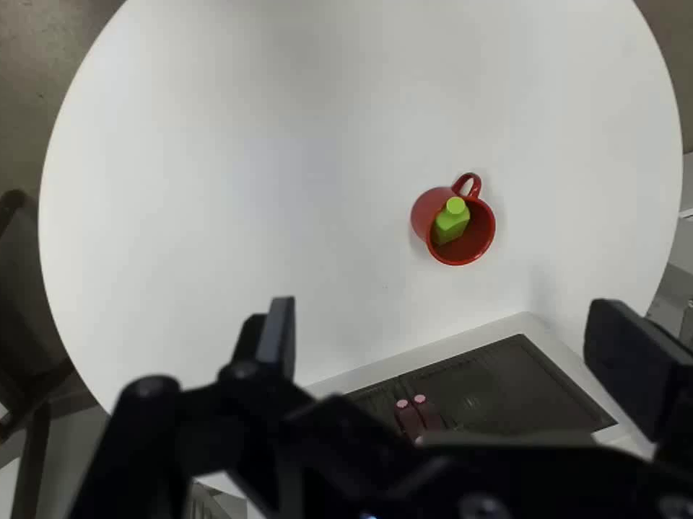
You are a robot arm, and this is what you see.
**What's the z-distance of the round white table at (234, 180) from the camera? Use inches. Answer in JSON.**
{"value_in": 25.5}

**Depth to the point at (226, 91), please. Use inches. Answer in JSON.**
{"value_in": 23.9}

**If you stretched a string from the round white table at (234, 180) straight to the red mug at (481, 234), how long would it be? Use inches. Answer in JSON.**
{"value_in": 12.3}

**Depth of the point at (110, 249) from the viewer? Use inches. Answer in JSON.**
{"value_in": 25.7}

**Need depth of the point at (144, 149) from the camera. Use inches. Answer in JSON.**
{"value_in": 24.2}

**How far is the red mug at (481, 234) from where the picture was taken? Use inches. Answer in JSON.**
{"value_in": 26.2}

